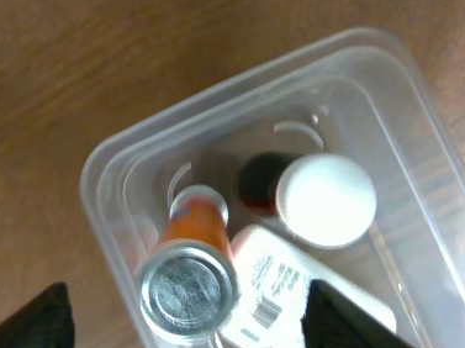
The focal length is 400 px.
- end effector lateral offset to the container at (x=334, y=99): 87 millimetres right
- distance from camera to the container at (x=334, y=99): 243 millimetres
